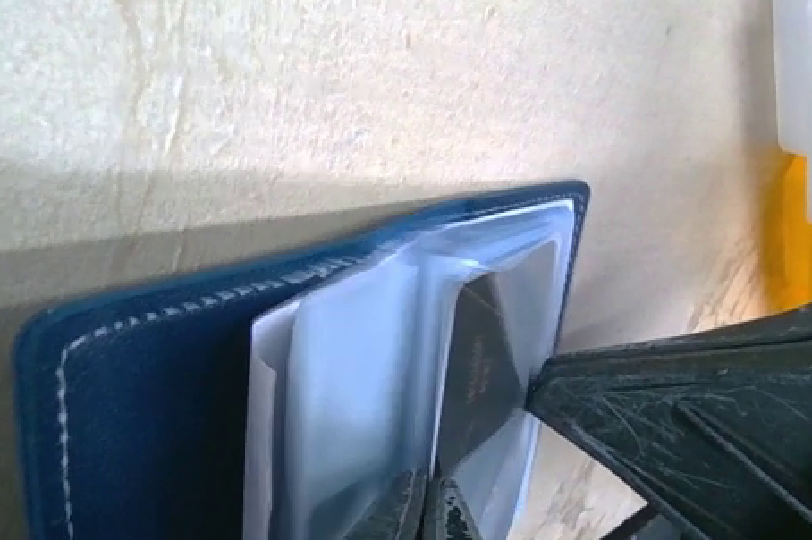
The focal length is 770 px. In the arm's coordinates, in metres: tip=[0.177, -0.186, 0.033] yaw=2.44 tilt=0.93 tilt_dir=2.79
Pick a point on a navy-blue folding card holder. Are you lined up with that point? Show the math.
Navy-blue folding card holder: at (131, 358)
Spot straight below the gripper: (328, 436)
Offset right in the image ≈ -0.040 m
Offset up in the image ≈ 0.041 m
Image right, in the arm's axes = (cos(yaw), sin(yaw)) = (cos(2.44), sin(2.44)) = (-0.764, 0.645)
Image up, in the arm's axes = (-sin(yaw), cos(yaw)) = (-0.645, -0.764)
Move = offset right * image right + offset up * image up = -0.040 * (-0.764, 0.645) + 0.041 * (-0.645, -0.764) = (0.004, -0.057) m
Goal = tip + move = (0.177, -0.186) + (0.004, -0.057) = (0.181, -0.243) m
Length of the move = sqrt(0.004^2 + (-0.057)^2) = 0.057 m
Lined up (within 0.02 m)? 0.057 >= 0.02, so no
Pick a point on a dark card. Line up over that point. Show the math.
Dark card: at (485, 388)
Spot straight below the gripper: (328, 436)
Offset right in the image ≈ 0.034 m
Offset up in the image ≈ 0.001 m
Image right, in the arm's axes = (cos(yaw), sin(yaw)) = (cos(2.44), sin(2.44)) = (-0.764, 0.645)
Image up, in the arm's axes = (-sin(yaw), cos(yaw)) = (-0.645, -0.764)
Move = offset right * image right + offset up * image up = 0.034 * (-0.764, 0.645) + 0.001 * (-0.645, -0.764) = (-0.027, 0.021) m
Goal = tip + move = (0.177, -0.186) + (-0.027, 0.021) = (0.150, -0.165) m
Length of the move = sqrt((-0.027)^2 + 0.021^2) = 0.034 m
Lined up before moving (within 0.02 m)? 0.034 >= 0.02, so no
